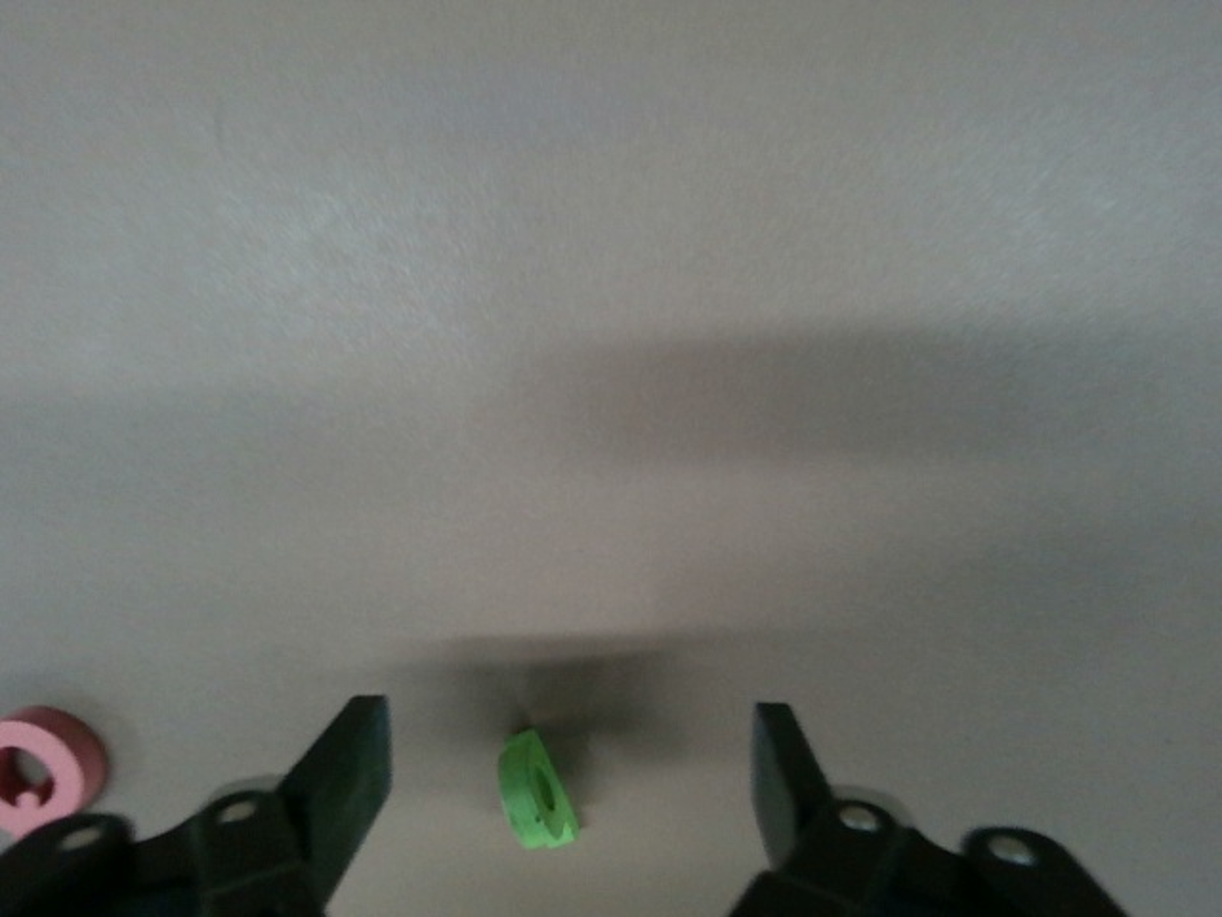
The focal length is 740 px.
To push the pink letter seen at (41, 765) away from the small green letter seen at (537, 788), should I put my hand on the right or left side of the pink letter seen at (41, 765), as seen from the camera?
Right.
To remove the pink letter seen at (41, 765) from the shot by discarding one half, right or left, which half goes?
Left.
